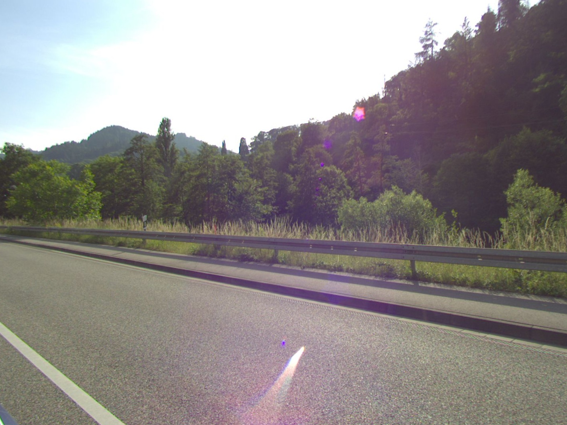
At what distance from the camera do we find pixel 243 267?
9837mm

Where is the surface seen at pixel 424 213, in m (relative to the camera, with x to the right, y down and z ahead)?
(9.29, 0.07, 25.57)

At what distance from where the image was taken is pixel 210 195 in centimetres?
4045

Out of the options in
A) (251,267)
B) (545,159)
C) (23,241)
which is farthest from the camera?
(545,159)

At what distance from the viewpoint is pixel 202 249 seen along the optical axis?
1284 cm

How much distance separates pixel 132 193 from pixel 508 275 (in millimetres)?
53805

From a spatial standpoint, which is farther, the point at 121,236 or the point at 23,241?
the point at 23,241

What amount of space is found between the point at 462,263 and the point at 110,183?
55.9 metres

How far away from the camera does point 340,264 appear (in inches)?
348

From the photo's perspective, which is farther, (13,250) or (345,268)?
(13,250)

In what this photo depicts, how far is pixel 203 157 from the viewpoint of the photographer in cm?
4225

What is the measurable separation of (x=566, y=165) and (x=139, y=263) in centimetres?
6173

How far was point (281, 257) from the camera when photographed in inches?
405

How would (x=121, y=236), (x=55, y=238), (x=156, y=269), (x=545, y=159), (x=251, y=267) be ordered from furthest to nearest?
1. (x=545, y=159)
2. (x=55, y=238)
3. (x=121, y=236)
4. (x=156, y=269)
5. (x=251, y=267)

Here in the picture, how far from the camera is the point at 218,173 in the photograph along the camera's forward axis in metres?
41.6

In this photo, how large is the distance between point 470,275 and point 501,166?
60847 millimetres

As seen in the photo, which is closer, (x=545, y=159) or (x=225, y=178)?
(x=225, y=178)

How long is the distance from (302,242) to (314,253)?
415 mm

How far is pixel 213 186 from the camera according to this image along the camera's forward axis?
42.2 metres

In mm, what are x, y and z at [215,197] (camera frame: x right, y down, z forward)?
(-7911, -1738, 46906)

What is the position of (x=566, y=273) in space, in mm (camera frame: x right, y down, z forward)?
(4488, 943, 6030)

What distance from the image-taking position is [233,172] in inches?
1730

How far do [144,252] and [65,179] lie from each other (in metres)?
22.0
